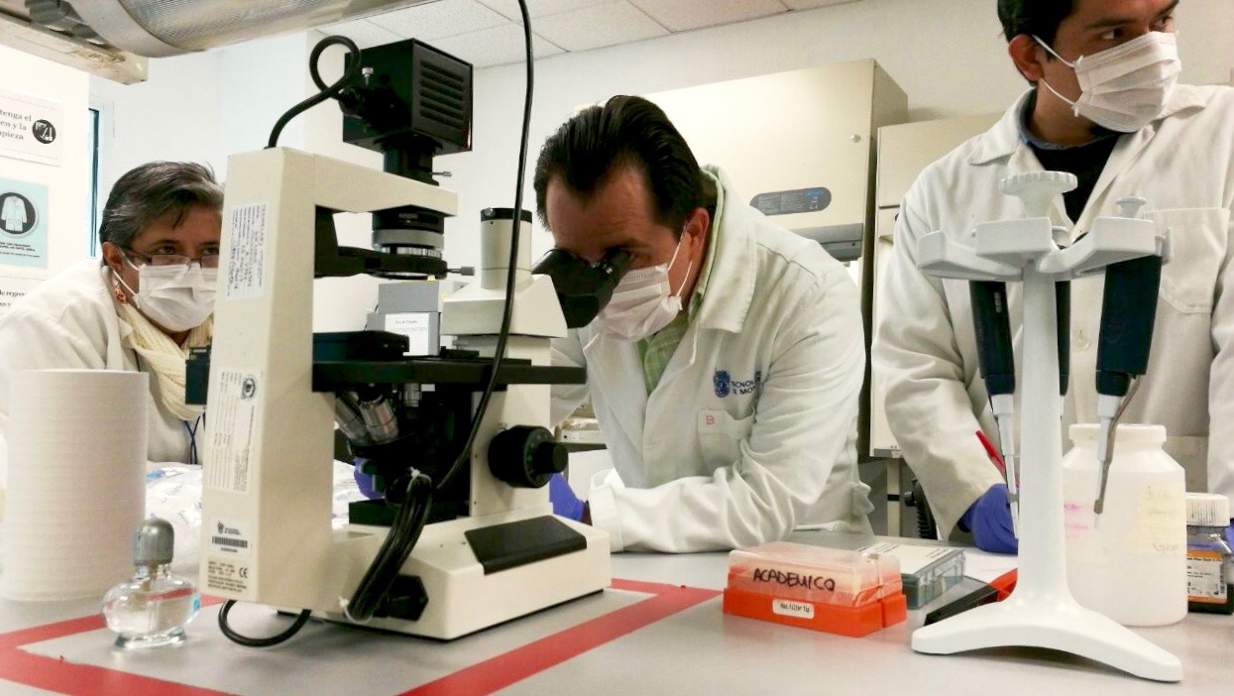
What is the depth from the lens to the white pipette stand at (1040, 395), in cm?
68.4
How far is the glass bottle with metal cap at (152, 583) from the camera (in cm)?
73.0
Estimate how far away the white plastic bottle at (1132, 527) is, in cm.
79.6
